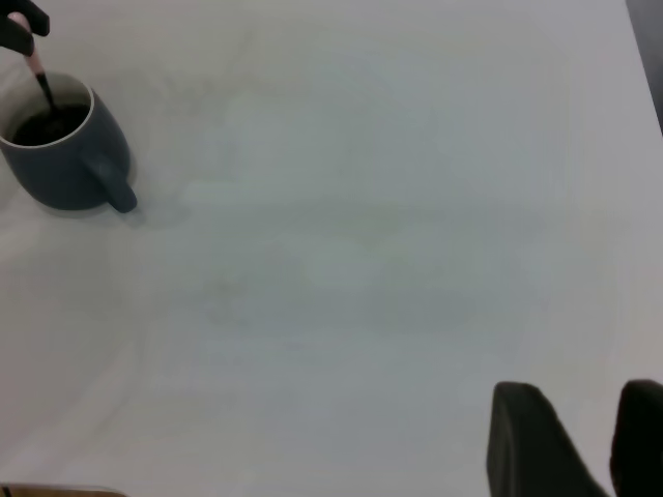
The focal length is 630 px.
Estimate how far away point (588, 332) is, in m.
0.502
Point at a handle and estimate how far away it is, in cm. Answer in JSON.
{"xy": [122, 201], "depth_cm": 53.5}
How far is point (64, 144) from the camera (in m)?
0.485
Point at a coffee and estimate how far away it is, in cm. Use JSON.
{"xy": [45, 128], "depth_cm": 53.1}
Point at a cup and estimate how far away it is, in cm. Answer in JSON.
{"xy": [79, 171], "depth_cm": 51.2}
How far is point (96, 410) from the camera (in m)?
0.469
